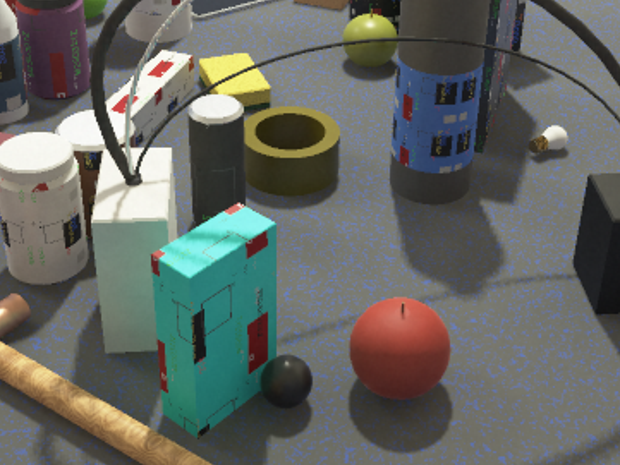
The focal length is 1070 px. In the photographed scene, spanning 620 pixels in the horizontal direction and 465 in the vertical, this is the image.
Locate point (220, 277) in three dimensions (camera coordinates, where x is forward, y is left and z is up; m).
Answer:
(0.804, 0.065, -0.032)

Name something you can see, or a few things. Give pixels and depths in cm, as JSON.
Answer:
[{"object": "can", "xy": [217, 155], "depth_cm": 102.8}]

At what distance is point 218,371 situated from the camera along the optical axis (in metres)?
0.854

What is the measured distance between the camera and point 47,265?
1.001 metres

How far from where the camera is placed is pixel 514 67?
138.3 cm

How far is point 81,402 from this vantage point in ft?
2.851

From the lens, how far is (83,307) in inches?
39.23

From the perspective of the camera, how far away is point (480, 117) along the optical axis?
1.187 meters

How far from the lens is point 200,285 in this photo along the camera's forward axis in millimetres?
789

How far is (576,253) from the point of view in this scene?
1.036m

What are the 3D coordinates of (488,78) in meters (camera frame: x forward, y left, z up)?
(1.155, -0.195, 0.168)
